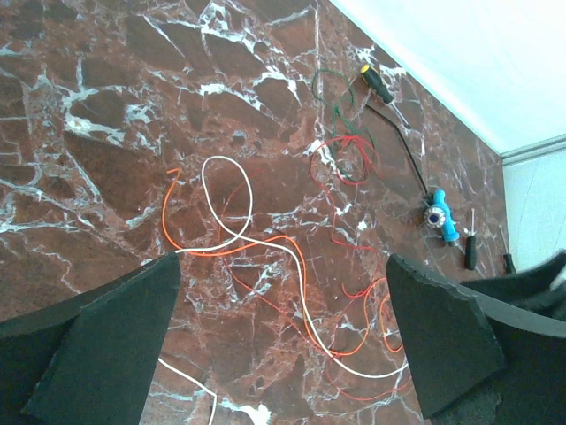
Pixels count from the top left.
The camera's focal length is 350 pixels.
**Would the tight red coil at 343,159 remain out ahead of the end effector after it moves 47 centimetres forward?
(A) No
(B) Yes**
A

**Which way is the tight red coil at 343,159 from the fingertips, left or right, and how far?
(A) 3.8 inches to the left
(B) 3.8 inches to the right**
B

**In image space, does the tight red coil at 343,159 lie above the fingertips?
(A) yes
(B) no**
A

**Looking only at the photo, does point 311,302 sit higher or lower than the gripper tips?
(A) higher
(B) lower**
B

